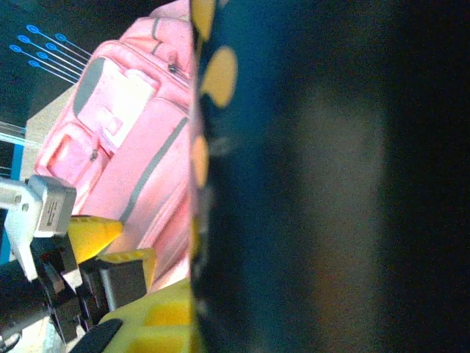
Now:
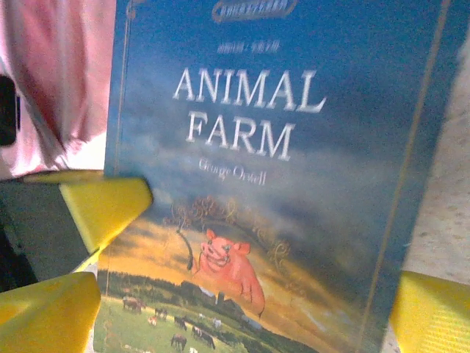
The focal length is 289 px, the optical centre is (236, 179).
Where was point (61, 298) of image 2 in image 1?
on the gripper
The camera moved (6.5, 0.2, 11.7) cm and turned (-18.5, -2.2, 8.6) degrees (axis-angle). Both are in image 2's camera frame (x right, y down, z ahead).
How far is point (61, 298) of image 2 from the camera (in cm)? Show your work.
In image 1: it moves with the camera, so can't triangulate
Depth ≈ 7.6 cm
